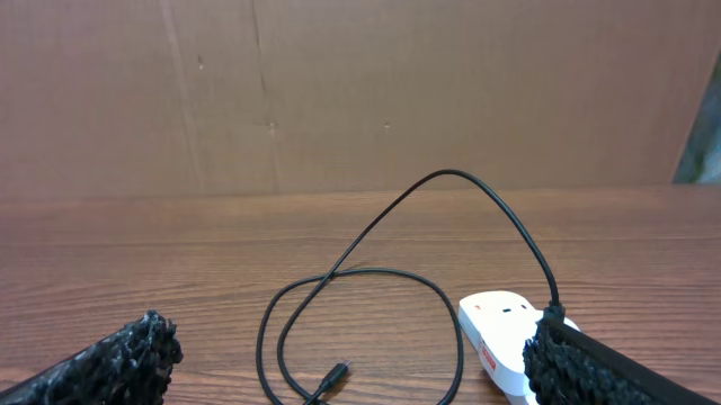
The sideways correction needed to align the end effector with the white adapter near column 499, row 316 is 123 millimetres to the right.
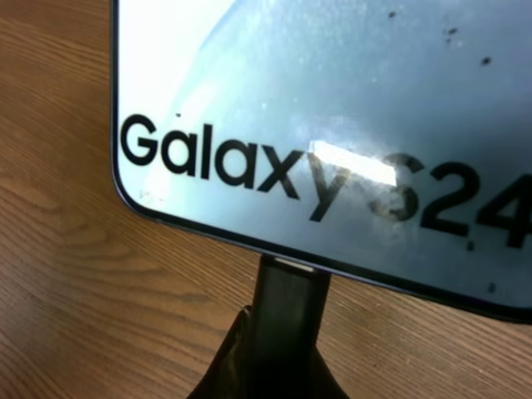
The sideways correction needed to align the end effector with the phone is 15 millimetres to the right.
